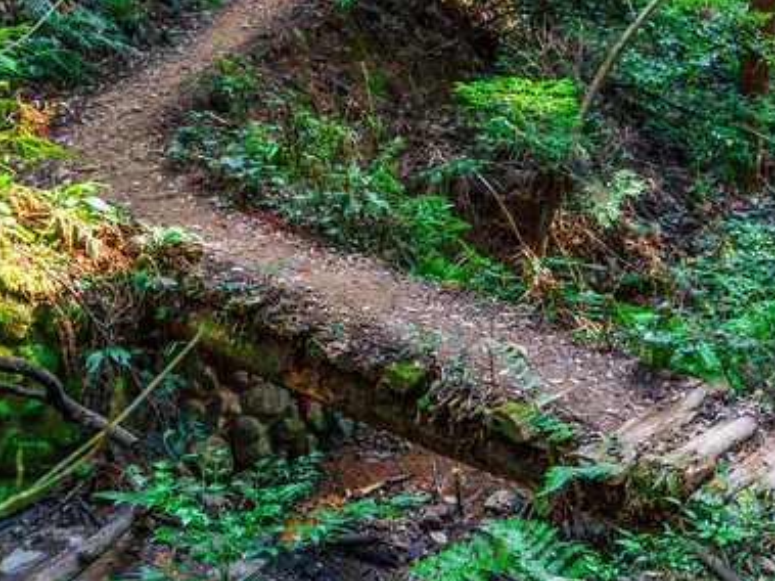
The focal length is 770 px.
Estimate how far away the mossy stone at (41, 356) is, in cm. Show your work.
Edges: (16, 346), (62, 368)
Physical span ~ 34.1 cm
Apparent span = sqrt((62 - 16)**2 + (368 - 346)**2) = 51 px
Depth = focal length * physical span / apparent span = 770 * 34.1 / 51 = 514.8 cm
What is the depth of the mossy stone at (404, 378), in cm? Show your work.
Edges: (381, 376), (425, 376)
Physical span ~ 26.1 cm
Apparent span = 425 - 381 = 44 px
Depth = focal length * physical span / apparent span = 770 * 26.1 / 44 = 456.8 cm
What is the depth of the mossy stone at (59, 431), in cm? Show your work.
Edges: (39, 409), (86, 437)
Physical span ~ 37.8 cm
Apparent span = sqrt((86 - 39)**2 + (437 - 409)**2) = 55 px
Depth = focal length * physical span / apparent span = 770 * 37.8 / 55 = 529.2 cm
